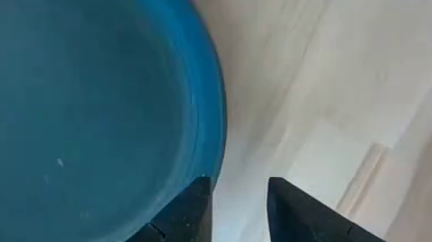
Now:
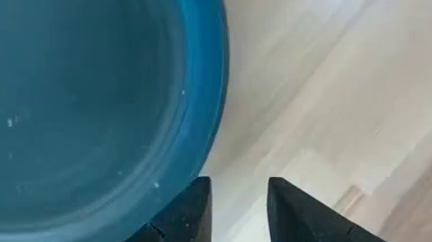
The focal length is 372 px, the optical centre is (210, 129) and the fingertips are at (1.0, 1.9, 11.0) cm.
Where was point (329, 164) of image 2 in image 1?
[345, 130]
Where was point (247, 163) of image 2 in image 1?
[267, 148]
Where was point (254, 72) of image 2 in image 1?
[252, 64]
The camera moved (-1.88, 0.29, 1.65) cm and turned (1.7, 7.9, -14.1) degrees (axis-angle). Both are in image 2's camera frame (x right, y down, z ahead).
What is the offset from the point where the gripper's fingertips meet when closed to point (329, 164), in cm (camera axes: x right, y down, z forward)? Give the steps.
In image 1: (345, 130)
Lens distortion: small
With the camera's turn undone = (345, 130) rotated by (-1.7, -7.9, 14.1) degrees = (285, 166)
Disparity in x = 285 - 329 = -44 px
Pixels from centre = 285 - 210 = 75 px
Depth = (focal length * move right - pixels from centre * move ahead) / disparity = (372 * (-1.88) - 75 * 1.65) / (-44) = (-699.36 - 123.75) / (-44) = -823.11 / (-44) = 18.7 cm
Right of the camera = (x - centre x) * depth / focal length = (329 - 210) * 18.7 / 372 = 6.0 cm
Down from the camera = (y - centre y) * depth / focal length = (164 - 129) * 18.7 / 372 = 1.8 cm
From the fingertips = (right, down, depth) - fingertips = (6.0, 1.8, 18.7) - (1.0, 1.9, 11.0) = (5.0, -0.1, 7.7) cm
Is that point where the fingertips would close? no
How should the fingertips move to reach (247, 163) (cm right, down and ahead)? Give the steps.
In image 1: (267, 148)
Lens distortion: small
With the camera's turn undone = (267, 148) rotated by (-1.7, -7.9, 14.1) degrees = (208, 166)
Disparity in x = 208 - 247 = -39 px
Pixels from centre = 208 - 210 = -2 px
Depth = (focal length * move right - pixels from centre * move ahead) / disparity = (372 * (-1.88) - (-2) * 1.65) / (-39) = (-699.36 - (-3.3)) / (-39) = -696.06 / (-39) = 17.8 cm
Right of the camera = (x - centre x) * depth / focal length = (247 - 210) * 17.8 / 372 = 1.8 cm
Down from the camera = (y - centre y) * depth / focal length = (163 - 129) * 17.8 / 372 = 1.6 cm
From the fingertips = (right, down, depth) - fingertips = (1.8, 1.6, 17.8) - (1.0, 1.9, 11.0) = (0.8, -0.3, 6.8) cm
Is that point where the fingertips would close? no
